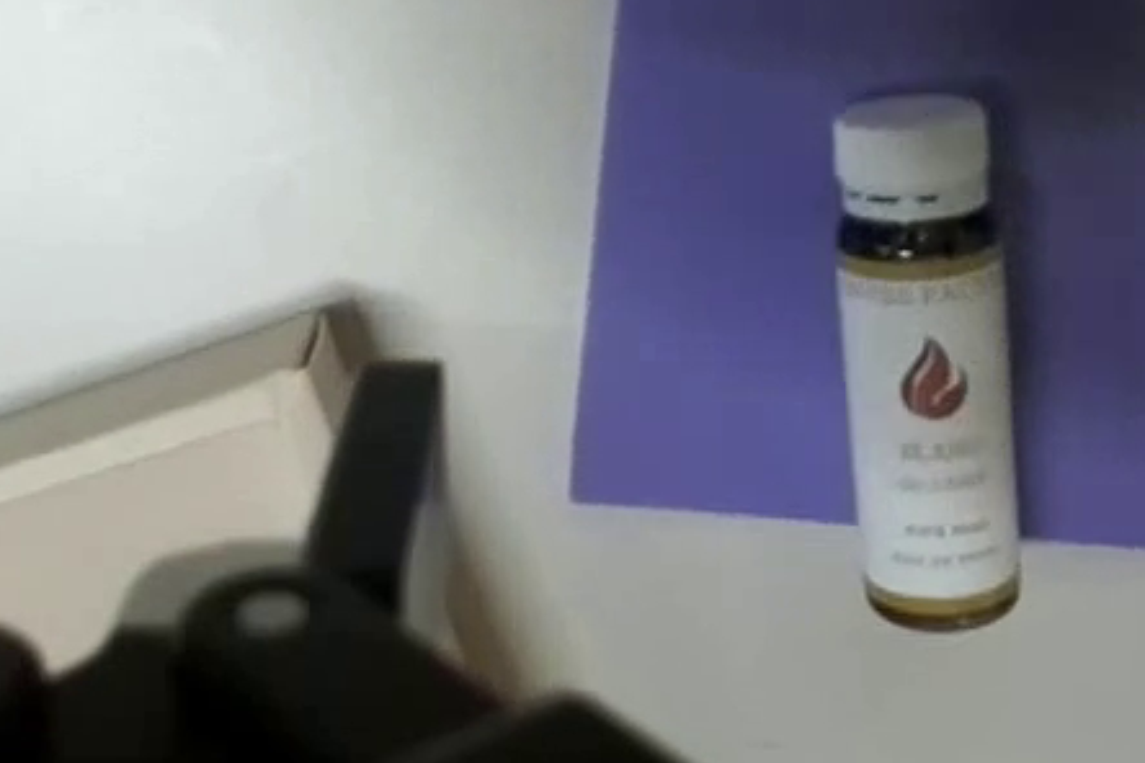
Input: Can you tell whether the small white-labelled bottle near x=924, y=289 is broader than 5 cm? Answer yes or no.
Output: no
